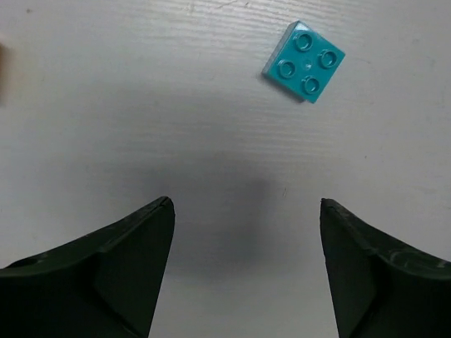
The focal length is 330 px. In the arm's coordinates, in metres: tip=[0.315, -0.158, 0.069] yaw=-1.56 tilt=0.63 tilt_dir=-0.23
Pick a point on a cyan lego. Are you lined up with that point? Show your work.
Cyan lego: at (303, 62)
Going straight down, the gripper lands at: (234, 169)
Offset right in the image ≈ 0.036 m
Offset up in the image ≈ 0.064 m
Image right, in the arm's axes = (cos(yaw), sin(yaw)) = (cos(-1.56), sin(-1.56)) = (0.011, -1.000)
Image up, in the arm's axes = (-sin(yaw), cos(yaw)) = (1.000, 0.011)
Move = offset right × image right + offset up × image up = 0.036 × (0.011, -1.000) + 0.064 × (1.000, 0.011) = (0.064, -0.035) m
Target = tip + move = (0.315, -0.158) + (0.064, -0.035) = (0.379, -0.193) m
Length of the move = √(0.064² + (-0.035)²) = 0.073 m
Lined up (within 0.02 m)? 0.073 ≥ 0.02, so no
